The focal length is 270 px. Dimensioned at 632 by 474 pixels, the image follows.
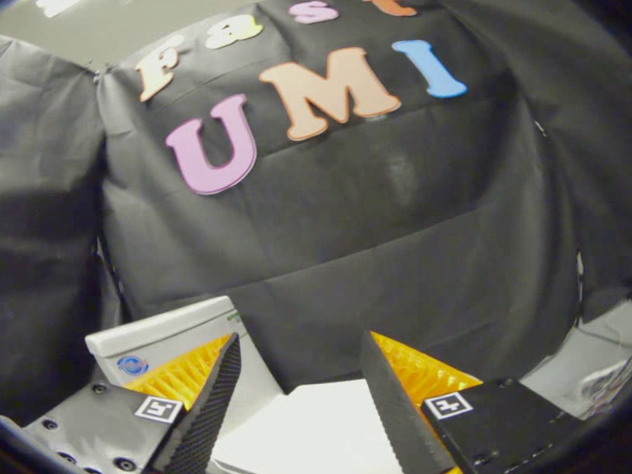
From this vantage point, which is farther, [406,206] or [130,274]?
[130,274]

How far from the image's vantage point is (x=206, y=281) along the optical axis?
29.69 inches

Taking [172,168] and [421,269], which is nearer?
[421,269]

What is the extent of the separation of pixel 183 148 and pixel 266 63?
1.376 feet

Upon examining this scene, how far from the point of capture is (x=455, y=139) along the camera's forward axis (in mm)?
664

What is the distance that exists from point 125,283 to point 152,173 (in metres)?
0.463

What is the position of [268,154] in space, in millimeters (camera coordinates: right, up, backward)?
(-131, 267, -719)

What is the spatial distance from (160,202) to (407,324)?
0.869 m

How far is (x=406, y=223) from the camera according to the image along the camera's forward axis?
2.219 ft

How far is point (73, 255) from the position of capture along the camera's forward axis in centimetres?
60.9

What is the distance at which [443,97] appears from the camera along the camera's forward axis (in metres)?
0.661

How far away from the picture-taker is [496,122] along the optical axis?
2.137 ft

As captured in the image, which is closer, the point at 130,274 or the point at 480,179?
the point at 480,179

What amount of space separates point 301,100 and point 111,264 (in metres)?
0.929

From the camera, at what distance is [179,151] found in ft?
2.523

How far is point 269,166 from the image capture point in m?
0.720

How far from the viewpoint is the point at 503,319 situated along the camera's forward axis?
620 mm

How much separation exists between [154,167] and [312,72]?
0.639 meters

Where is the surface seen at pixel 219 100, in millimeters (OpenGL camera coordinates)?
(-307, 505, -727)

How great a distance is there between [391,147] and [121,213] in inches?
36.51

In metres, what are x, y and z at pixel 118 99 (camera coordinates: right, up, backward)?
(-0.844, 0.681, -0.781)
